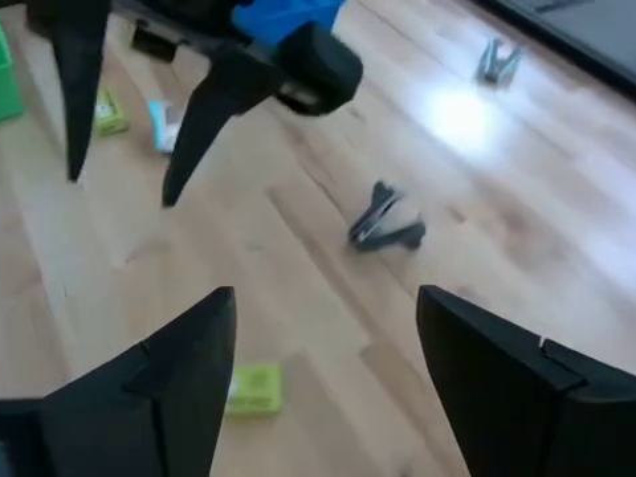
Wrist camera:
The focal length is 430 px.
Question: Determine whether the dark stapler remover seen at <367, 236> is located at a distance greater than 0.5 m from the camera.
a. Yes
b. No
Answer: b.

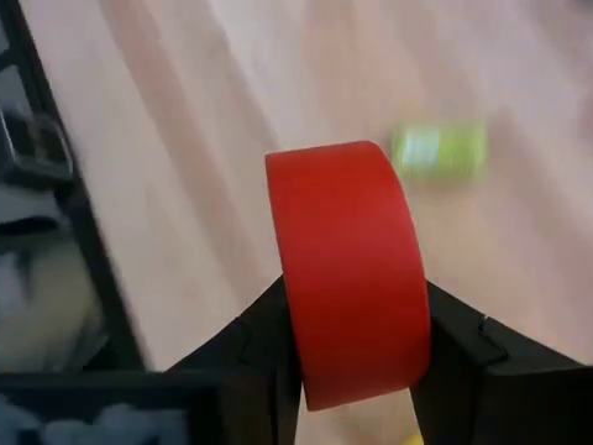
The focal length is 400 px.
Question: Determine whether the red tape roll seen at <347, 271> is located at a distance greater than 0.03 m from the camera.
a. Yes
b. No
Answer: a.

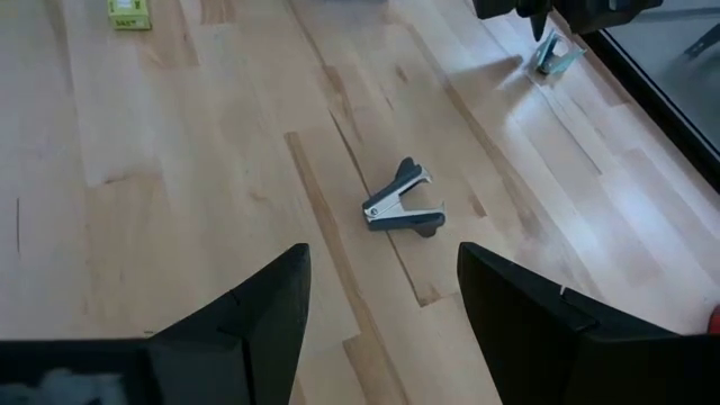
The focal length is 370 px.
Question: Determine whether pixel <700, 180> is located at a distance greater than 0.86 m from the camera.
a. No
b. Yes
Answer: a.

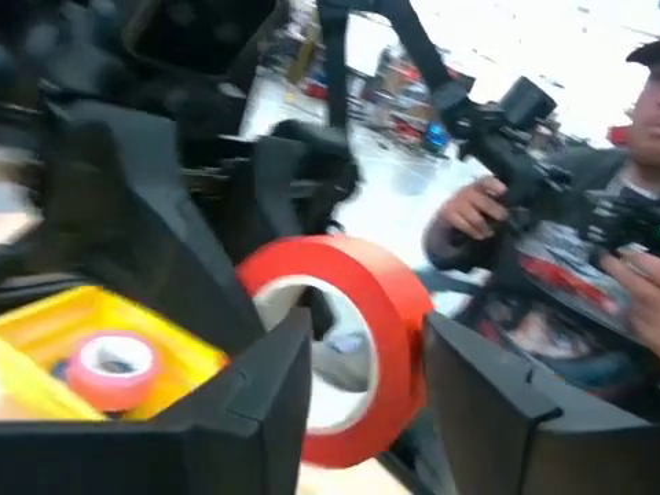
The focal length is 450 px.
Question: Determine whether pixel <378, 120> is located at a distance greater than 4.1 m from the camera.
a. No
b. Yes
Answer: a.

